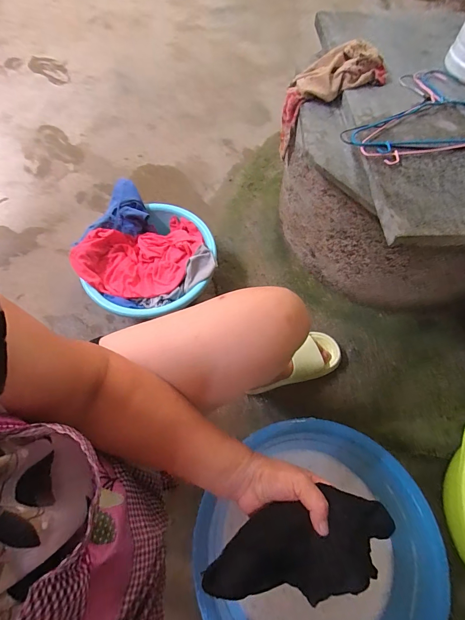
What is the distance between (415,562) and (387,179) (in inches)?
25.25

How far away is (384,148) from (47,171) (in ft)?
3.292

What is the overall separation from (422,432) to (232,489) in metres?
0.566

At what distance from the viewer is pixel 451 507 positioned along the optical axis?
1.828 feet

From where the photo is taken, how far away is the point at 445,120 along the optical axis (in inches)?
23.77

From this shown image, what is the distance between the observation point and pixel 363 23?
785 millimetres

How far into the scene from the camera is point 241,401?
0.801m

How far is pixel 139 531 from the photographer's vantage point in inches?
12.42

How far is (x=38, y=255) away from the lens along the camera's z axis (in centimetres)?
94.6

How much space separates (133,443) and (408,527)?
21.40 inches

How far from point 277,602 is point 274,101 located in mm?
1455

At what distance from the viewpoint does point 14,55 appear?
1.304m

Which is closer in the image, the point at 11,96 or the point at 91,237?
the point at 91,237

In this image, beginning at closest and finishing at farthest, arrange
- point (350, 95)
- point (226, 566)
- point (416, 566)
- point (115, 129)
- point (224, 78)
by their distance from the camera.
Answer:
point (226, 566), point (416, 566), point (350, 95), point (115, 129), point (224, 78)

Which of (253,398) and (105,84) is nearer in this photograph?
(253,398)

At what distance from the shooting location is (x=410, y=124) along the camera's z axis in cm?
59.4

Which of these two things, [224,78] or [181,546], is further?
[224,78]

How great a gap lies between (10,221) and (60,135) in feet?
1.244

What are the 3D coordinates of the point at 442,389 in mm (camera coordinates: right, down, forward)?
(476, 180, 761)

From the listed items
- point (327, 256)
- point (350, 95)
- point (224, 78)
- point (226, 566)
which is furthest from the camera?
point (224, 78)

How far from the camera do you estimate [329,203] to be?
2.212 feet

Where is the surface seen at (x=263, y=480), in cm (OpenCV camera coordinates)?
(3.3, 18.3, 35.9)

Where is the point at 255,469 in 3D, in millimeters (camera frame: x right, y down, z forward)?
(25, 171, 360)
